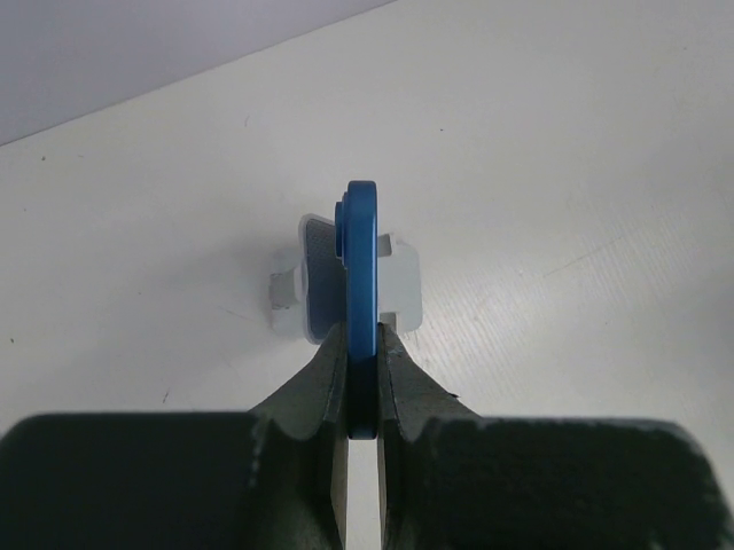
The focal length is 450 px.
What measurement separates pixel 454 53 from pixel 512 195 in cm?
12.7

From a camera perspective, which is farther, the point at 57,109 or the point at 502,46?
the point at 502,46

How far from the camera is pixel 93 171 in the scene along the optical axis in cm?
32.4

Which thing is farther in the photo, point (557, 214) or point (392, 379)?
point (557, 214)

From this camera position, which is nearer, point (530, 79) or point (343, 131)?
point (343, 131)

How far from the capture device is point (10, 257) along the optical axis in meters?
0.31

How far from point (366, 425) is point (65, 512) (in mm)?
89

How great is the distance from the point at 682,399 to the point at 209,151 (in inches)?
16.83

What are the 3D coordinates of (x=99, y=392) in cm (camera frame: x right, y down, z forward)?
(-18.9, 7.7, 31.1)

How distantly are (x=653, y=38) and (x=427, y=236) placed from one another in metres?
0.28

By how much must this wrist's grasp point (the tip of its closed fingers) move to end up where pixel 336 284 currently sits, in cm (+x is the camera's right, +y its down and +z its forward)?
(-1.5, -1.6, 7.6)

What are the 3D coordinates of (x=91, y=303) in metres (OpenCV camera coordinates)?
(-0.198, 0.015, 0.316)

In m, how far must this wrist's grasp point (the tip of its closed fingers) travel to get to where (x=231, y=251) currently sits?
0.21

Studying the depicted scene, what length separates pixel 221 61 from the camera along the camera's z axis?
0.34m

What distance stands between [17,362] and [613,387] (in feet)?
1.46

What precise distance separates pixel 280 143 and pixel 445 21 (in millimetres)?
174

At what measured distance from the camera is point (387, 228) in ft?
1.14

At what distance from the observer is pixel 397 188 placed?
35.2 centimetres

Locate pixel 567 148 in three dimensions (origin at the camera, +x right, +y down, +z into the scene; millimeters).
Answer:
(165, -112, 374)

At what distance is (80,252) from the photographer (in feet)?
1.04

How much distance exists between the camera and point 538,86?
37.6cm

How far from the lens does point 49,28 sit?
24.8cm

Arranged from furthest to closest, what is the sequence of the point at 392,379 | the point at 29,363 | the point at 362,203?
the point at 29,363, the point at 362,203, the point at 392,379

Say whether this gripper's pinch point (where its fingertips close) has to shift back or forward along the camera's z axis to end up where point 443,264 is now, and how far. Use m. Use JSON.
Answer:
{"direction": "forward", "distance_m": 0.202}

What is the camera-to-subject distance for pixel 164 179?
0.33 m

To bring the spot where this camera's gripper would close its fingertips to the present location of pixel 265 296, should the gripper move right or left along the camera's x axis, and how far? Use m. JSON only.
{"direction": "left", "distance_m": 0.075}

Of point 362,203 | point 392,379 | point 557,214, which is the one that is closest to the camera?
point 392,379
